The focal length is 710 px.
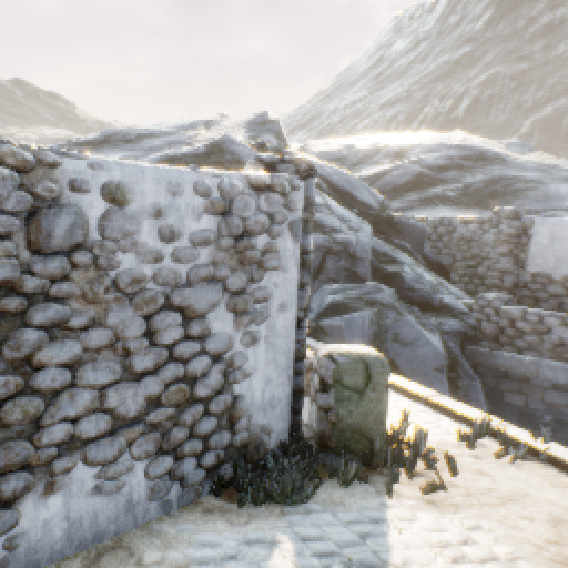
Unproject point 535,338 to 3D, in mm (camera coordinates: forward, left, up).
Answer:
(16286, -5236, -1049)

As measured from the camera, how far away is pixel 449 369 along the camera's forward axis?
16.5 metres

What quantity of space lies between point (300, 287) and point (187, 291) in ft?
5.92

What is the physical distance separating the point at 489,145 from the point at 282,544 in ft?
95.2

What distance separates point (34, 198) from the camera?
15.2 ft

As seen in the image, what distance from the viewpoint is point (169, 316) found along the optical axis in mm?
5950

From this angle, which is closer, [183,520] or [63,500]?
[63,500]

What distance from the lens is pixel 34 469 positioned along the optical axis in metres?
4.90

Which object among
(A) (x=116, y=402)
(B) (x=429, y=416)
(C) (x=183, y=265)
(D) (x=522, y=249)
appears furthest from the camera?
(D) (x=522, y=249)

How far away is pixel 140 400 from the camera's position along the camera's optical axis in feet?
18.9

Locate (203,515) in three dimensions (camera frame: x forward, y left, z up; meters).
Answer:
(6.24, 0.73, -1.93)

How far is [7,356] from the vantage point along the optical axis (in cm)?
460

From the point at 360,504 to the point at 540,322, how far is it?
34.5 ft

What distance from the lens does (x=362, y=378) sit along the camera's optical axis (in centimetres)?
780

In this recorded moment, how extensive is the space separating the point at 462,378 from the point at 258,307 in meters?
10.1

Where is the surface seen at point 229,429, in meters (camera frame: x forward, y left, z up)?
(6.87, 0.55, -1.33)

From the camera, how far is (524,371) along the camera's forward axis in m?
16.1

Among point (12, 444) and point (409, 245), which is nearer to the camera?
point (12, 444)

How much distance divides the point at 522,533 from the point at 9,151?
5297 millimetres

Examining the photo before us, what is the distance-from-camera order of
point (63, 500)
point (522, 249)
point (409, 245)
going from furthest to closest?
point (409, 245) > point (522, 249) > point (63, 500)

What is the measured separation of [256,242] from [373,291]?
930cm

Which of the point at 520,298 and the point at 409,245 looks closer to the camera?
the point at 520,298

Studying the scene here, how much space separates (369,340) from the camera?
15362 millimetres
